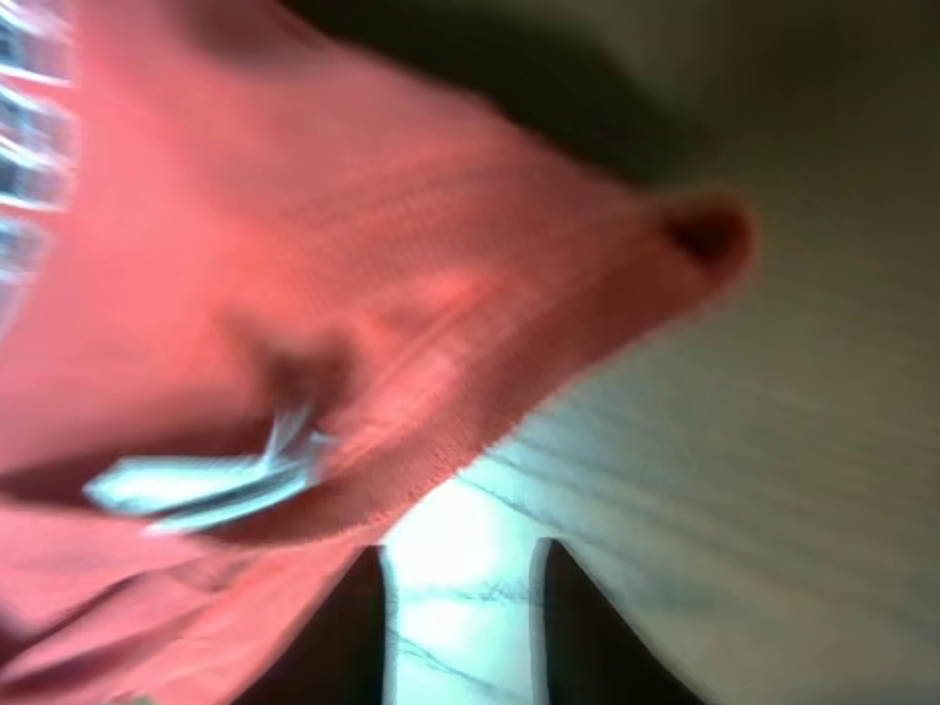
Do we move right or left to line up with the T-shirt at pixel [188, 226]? Left.
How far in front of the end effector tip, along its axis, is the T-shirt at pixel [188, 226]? Approx. 2.1 inches.
